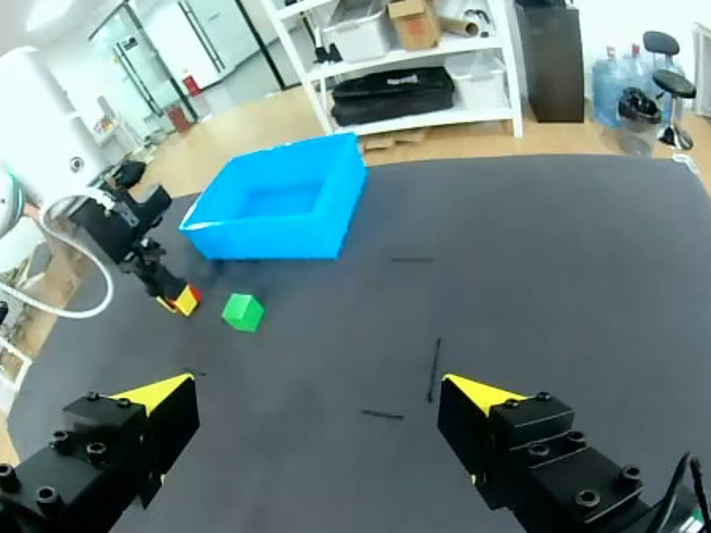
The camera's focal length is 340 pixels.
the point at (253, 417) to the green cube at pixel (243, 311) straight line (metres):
0.11
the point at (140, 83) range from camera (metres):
3.07
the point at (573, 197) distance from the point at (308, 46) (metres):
3.39
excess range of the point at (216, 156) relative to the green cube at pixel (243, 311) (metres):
2.25
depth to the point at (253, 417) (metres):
0.29
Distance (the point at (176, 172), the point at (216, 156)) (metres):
0.50
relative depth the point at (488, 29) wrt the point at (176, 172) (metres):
-1.43
